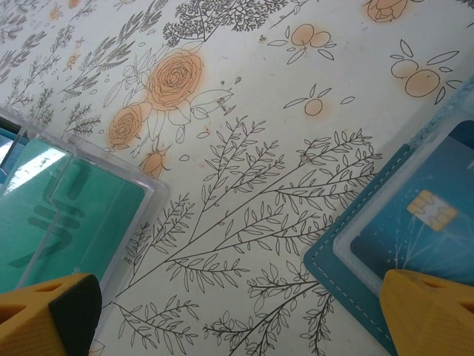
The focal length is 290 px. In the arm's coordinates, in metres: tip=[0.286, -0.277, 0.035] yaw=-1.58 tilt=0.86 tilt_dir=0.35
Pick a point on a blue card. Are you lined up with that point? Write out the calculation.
Blue card: at (432, 211)
Spot straight below the gripper: (267, 286)
Offset right in the image ≈ 0.062 m
Offset up in the image ≈ 0.023 m
Image right, in the arm's axes = (cos(yaw), sin(yaw)) = (cos(-1.58), sin(-1.58)) = (-0.009, -1.000)
Image up, in the arm's axes = (-sin(yaw), cos(yaw)) = (1.000, -0.009)
Move = offset right * image right + offset up * image up = 0.062 * (-0.009, -1.000) + 0.023 * (1.000, -0.009) = (0.022, -0.062) m
New position = tip + move = (0.286, -0.277) + (0.022, -0.062) = (0.308, -0.339) m
Length of the move = sqrt(0.022^2 + (-0.062)^2) = 0.066 m
Lined up (within 0.02 m)? 0.066 >= 0.02, so no
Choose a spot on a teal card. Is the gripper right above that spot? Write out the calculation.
Teal card: at (66, 216)
Spot straight below the gripper: (267, 286)
Offset right in the image ≈ -0.085 m
Offset up in the image ≈ 0.031 m
Image right, in the arm's axes = (cos(yaw), sin(yaw)) = (cos(-1.58), sin(-1.58)) = (-0.009, -1.000)
Image up, in the arm's axes = (-sin(yaw), cos(yaw)) = (1.000, -0.009)
Move = offset right * image right + offset up * image up = -0.085 * (-0.009, -1.000) + 0.031 * (1.000, -0.009) = (0.032, 0.085) m
New position = tip + move = (0.286, -0.277) + (0.032, 0.085) = (0.318, -0.192) m
Length of the move = sqrt(0.032^2 + 0.085^2) = 0.091 m
Lined up (within 0.02 m)? 0.091 >= 0.02, so no
